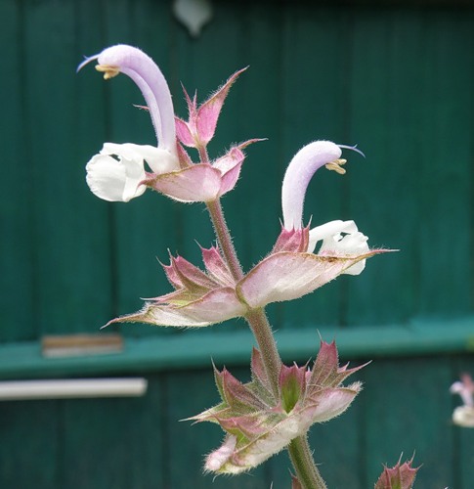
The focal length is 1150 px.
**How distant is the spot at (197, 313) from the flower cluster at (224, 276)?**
1.2 cm

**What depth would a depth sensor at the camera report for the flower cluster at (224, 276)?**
18.8 cm

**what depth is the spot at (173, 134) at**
18.7 cm

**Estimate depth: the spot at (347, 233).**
19.8 cm

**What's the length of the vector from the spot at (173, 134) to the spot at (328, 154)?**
3.1 cm

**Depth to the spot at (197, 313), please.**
17.8 cm

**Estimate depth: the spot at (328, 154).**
20.3 cm

